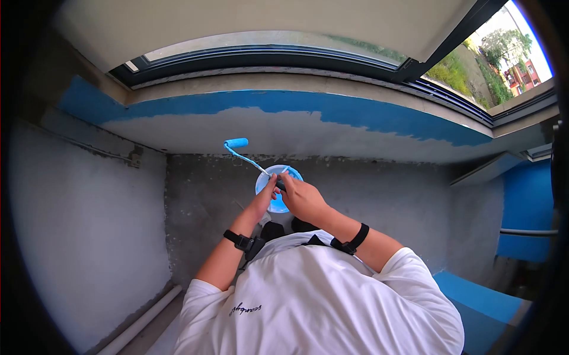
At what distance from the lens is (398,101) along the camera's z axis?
1.741 feet

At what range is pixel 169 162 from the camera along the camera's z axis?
4.661 feet

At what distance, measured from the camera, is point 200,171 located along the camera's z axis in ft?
4.680

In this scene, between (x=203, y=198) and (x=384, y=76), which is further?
(x=203, y=198)

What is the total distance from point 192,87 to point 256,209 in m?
0.426

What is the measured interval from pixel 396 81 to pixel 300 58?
0.339 meters

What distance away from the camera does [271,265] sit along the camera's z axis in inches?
14.79

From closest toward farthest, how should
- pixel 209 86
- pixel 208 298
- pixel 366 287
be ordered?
1. pixel 366 287
2. pixel 208 298
3. pixel 209 86

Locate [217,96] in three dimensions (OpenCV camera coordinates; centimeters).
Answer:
(-22.0, -22.8, 51.5)

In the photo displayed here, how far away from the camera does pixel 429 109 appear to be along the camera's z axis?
537mm

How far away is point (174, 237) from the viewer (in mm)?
1349

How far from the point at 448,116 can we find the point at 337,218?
0.703 meters

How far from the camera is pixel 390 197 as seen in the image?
1.454 m

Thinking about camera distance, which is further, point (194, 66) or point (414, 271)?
point (194, 66)

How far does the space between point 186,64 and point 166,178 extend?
1.316m

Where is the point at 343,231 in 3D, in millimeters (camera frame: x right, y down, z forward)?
(127, 142, 386)

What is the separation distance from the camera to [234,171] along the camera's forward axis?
139.5 centimetres

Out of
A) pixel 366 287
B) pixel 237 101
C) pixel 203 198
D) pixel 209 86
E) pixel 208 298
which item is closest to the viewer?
pixel 366 287

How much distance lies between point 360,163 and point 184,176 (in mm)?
1573

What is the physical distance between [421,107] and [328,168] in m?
1.012

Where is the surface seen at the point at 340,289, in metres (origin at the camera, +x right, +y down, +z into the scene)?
(0.083, 0.186, 0.229)

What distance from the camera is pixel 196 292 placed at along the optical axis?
0.282 metres

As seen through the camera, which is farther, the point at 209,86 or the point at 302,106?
the point at 302,106
